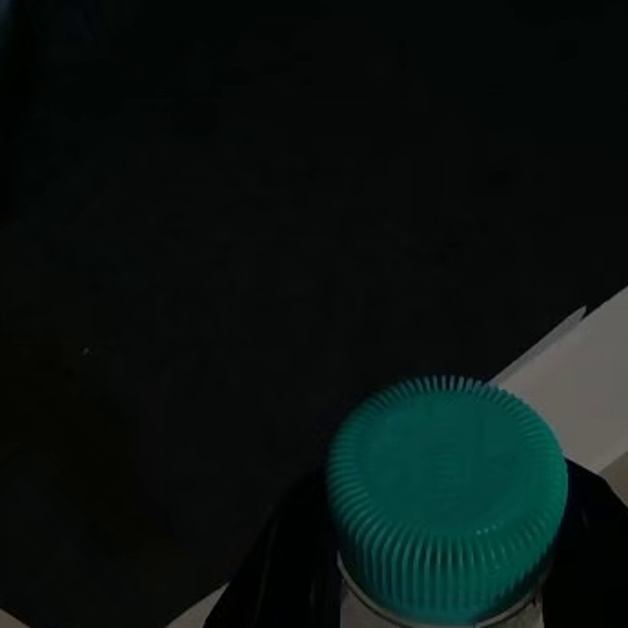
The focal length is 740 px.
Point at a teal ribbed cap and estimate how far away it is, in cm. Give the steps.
Location: (446, 470)
Opposite edges: (447, 377), (447, 627)
Size in the image = 627 - 377 = 250 px
Actual size ≈ 3.0 cm
Distance from the camera = focal length × actual size / size in the image = 740 × 3.0 / 250 = 8.9 cm
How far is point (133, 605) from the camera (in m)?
0.615
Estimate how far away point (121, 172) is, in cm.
50.6
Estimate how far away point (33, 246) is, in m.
0.512
